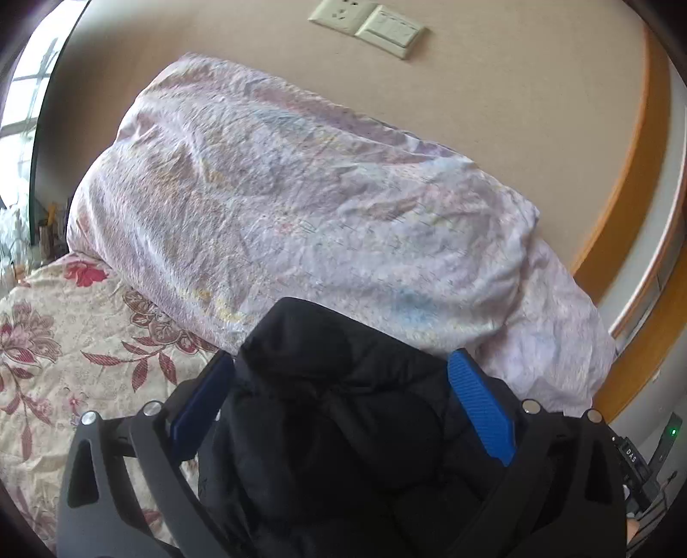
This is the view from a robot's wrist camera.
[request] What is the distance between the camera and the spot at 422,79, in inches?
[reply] about 12.0 inches
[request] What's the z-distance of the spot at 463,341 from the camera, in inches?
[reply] about 10.9 inches
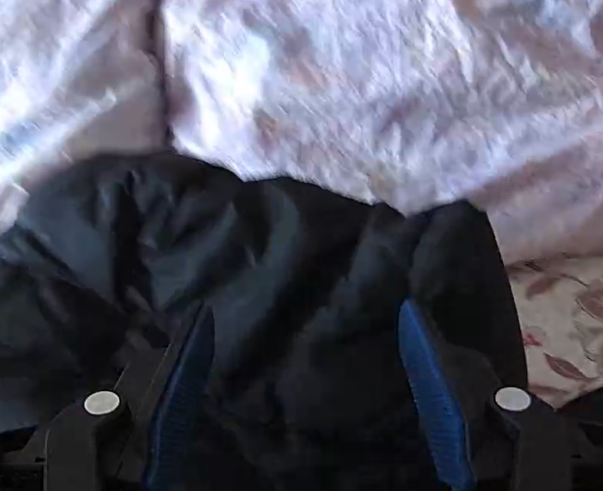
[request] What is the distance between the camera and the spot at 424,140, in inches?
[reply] about 14.1 inches
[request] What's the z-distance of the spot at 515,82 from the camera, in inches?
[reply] about 13.0 inches
